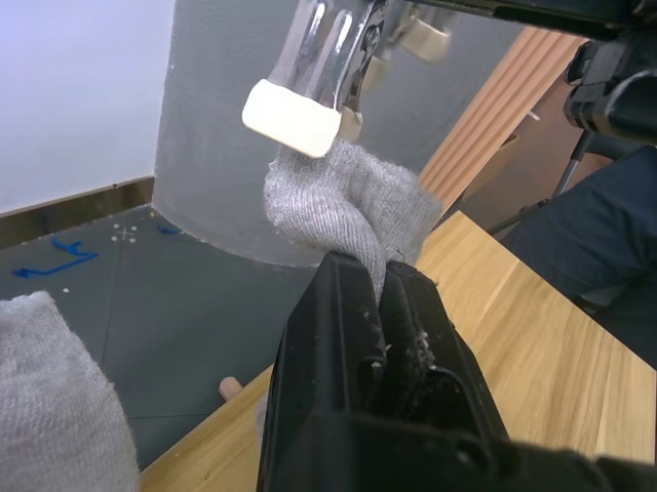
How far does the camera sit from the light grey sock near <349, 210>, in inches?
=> Roughly 3.6 inches.
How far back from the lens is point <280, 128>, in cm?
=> Roughly 9.0 centimetres.
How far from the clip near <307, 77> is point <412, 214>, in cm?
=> Roughly 4.3 centimetres.
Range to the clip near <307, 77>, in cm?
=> Roughly 9.1 centimetres.
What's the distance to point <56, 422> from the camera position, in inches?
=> Roughly 3.4 inches.
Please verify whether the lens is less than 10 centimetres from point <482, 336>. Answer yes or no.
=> No.
